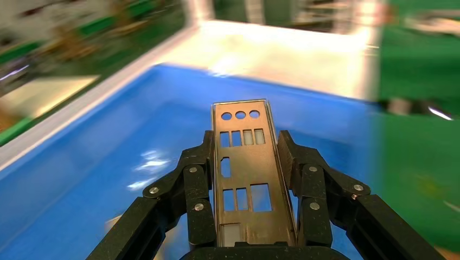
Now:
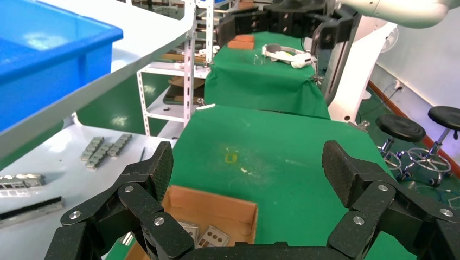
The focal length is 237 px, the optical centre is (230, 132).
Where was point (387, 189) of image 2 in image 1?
on the gripper
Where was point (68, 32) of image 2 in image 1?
[307, 107]
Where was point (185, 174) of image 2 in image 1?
hidden
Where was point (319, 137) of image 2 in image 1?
out of view
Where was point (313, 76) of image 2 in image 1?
out of view
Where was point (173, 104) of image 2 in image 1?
hidden
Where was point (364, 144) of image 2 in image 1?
out of view
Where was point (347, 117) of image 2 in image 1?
out of view
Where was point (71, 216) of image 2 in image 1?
on the gripper
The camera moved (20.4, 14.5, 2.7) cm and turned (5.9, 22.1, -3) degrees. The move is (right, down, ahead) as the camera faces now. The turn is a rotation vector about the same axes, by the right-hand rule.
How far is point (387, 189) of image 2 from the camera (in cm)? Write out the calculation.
Same point in image 1: it moves with the camera, so can't triangulate
Estimated depth ≈ 10.2 cm
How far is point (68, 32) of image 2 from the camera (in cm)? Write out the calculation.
Same point in image 1: (307, 107)
Lens distortion: small
Without the rotation = (307, 107) rotated by (-5.9, -22.1, 3) degrees = (213, 134)
Shift in x = 213 - 68 = 145 px
Pixels from centre = 213 - 230 = -17 px
Depth = (focal length * move right - pixels from centre * move ahead) / shift = (237 * 20.4 - (-17) * 2.7) / 145 = (4834.8 - (-45.9)) / 145 = 4880.7 / 145 = 33.7 cm
